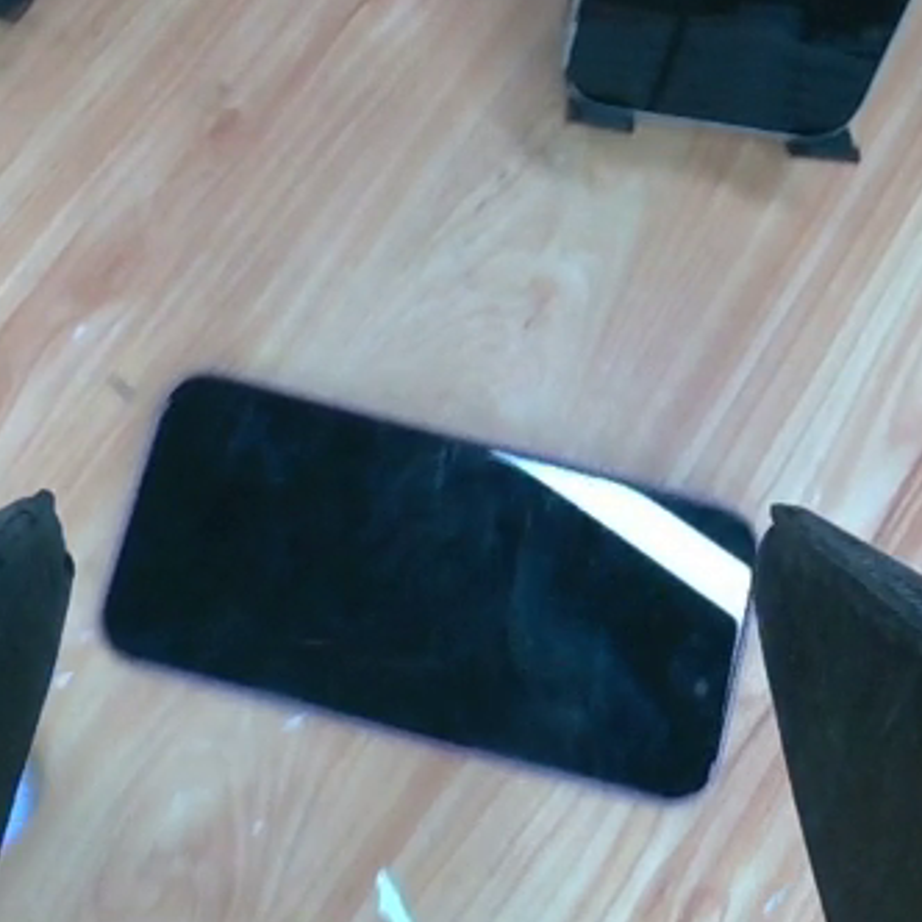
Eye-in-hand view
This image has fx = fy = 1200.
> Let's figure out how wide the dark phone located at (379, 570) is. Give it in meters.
0.068
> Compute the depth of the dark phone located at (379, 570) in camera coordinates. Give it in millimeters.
279
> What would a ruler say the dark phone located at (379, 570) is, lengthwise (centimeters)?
14.4
